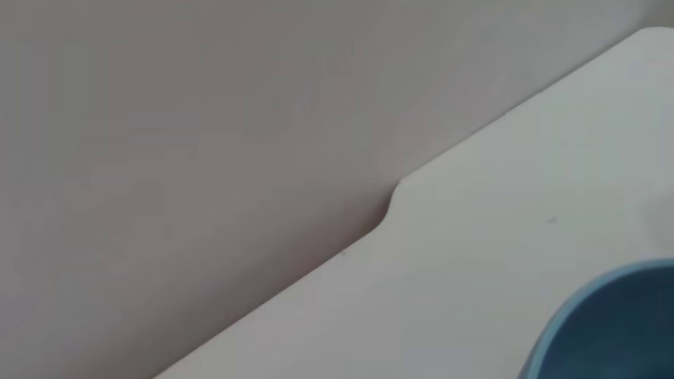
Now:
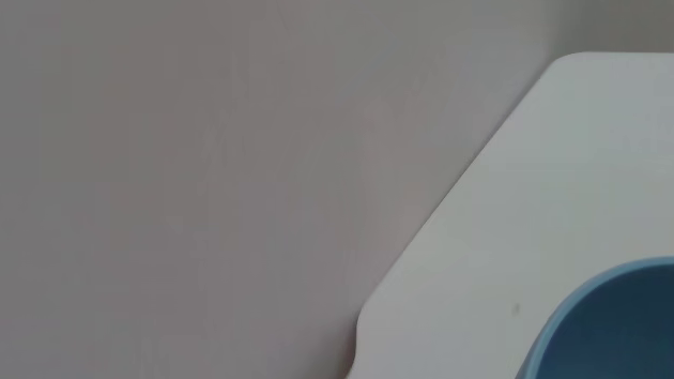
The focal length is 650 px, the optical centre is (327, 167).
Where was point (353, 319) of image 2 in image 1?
[389, 186]
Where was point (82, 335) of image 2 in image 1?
[168, 69]
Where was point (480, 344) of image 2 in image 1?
[508, 239]
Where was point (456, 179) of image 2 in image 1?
[522, 101]
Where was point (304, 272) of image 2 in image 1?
[365, 117]
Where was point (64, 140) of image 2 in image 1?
out of view
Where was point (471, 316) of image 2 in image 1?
[505, 215]
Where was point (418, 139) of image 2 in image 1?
[507, 42]
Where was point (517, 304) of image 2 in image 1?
[553, 217]
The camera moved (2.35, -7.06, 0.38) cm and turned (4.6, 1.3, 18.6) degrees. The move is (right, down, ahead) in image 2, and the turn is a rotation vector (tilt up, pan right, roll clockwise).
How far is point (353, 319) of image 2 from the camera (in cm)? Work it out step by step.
Same point in image 1: (389, 186)
Lens distortion: small
Without the rotation = (389, 186) rotated by (-4.6, -1.3, -18.6) degrees = (386, 219)
Parallax in y = 219 - 319 = -100 px
Pixels from centre = 219 - 167 = 52 px
Depth = (focal length * move down - pixels from centre * move ahead) / parallax = (650 * (-7.06) - 52 * 0.38) / (-100) = (-4589 - 19.76) / (-100) = -4608.76 / (-100) = 46.1 cm
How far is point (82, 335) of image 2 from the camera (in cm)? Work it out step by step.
Same point in image 1: (168, 69)
Lens distortion: small
Without the rotation = (168, 69) rotated by (-4.6, -1.3, -18.6) degrees = (139, 179)
Parallax in y = 179 - 335 = -156 px
Pixels from centre = 179 - 167 = 12 px
Depth = (focal length * move down - pixels from centre * move ahead) / parallax = (650 * (-7.06) - 12 * 0.38) / (-156) = (-4589 - 4.56) / (-156) = -4593.56 / (-156) = 29.4 cm
